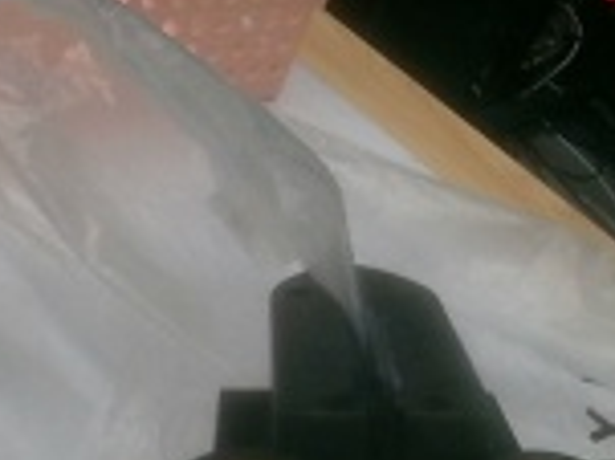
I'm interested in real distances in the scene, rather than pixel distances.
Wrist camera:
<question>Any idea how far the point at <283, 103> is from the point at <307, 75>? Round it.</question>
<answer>about 4 cm</answer>
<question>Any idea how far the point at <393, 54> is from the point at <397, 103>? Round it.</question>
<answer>about 111 cm</answer>
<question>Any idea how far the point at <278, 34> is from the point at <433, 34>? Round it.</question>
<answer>about 124 cm</answer>
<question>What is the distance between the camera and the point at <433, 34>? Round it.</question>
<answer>about 164 cm</answer>
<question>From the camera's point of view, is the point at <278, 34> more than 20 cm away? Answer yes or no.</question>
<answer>yes</answer>
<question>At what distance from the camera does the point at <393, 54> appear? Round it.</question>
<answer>about 163 cm</answer>
